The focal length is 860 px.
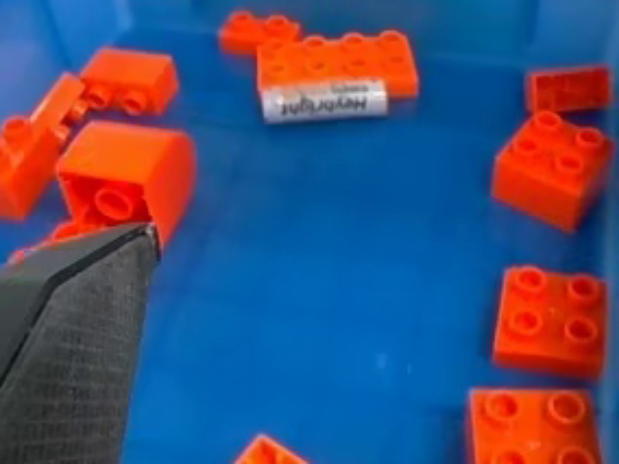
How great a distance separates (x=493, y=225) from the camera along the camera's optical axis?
26.9cm

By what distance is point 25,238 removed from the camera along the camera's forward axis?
0.280 m

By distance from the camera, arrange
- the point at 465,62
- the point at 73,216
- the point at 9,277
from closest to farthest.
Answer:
the point at 9,277 → the point at 73,216 → the point at 465,62

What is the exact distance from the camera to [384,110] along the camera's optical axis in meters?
0.306

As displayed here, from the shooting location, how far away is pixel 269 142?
0.306 m

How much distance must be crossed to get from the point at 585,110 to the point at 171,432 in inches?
7.11

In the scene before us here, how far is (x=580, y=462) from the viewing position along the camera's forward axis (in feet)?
0.634

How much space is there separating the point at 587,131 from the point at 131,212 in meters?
0.146

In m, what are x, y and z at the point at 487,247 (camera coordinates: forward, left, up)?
(0.263, -0.055, -0.005)

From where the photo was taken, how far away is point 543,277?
0.238 meters

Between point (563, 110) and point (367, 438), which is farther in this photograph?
point (563, 110)

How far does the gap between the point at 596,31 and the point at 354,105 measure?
0.096 metres

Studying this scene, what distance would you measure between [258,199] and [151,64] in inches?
2.81

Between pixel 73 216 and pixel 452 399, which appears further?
pixel 73 216

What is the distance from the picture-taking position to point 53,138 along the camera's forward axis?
29.6 cm

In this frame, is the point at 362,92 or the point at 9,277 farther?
the point at 362,92

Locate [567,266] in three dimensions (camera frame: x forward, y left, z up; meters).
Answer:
(0.255, -0.078, -0.011)

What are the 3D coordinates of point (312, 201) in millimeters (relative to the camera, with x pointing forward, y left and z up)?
(283, -1, 10)

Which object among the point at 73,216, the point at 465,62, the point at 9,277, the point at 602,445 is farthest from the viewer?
the point at 465,62

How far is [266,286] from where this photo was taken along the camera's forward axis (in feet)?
0.851

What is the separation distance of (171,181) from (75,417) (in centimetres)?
19.5

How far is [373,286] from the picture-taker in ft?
0.840

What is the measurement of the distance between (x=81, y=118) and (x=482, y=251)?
0.151 metres
